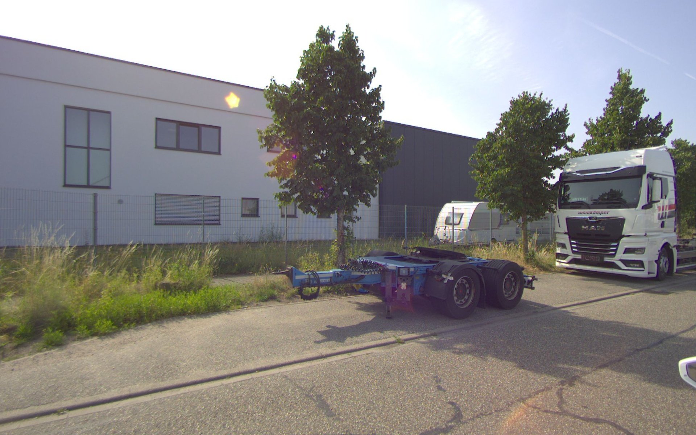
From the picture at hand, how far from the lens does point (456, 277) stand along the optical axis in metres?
5.94

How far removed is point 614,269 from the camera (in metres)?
10.0

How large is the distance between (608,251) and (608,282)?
1.11m

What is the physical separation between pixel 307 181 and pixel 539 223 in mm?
20246

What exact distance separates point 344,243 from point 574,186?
7.62 meters

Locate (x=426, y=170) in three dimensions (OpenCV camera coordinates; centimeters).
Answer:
(602, -380, 2826)

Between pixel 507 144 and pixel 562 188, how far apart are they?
220 centimetres

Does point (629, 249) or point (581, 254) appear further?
point (581, 254)

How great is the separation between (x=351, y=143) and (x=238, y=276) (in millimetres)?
4822

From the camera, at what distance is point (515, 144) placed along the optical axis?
13.0 metres

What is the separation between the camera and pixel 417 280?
608 centimetres

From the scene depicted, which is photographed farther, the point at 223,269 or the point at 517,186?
the point at 517,186

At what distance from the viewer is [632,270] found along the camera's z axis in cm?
974

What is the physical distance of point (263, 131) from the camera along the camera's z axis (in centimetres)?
748

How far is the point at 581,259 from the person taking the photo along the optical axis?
10.8 metres

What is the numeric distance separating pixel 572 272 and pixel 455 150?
67.0 ft

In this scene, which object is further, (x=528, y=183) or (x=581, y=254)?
(x=528, y=183)

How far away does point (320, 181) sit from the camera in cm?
791

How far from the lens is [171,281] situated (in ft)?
23.9

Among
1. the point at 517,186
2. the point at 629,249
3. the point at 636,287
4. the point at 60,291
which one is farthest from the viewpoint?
the point at 517,186

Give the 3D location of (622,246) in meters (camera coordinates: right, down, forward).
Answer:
(7.56, 0.71, 9.93)

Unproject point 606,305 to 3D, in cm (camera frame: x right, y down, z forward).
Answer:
(503, 162, 701)

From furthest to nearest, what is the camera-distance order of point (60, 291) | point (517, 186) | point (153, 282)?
point (517, 186) > point (153, 282) > point (60, 291)
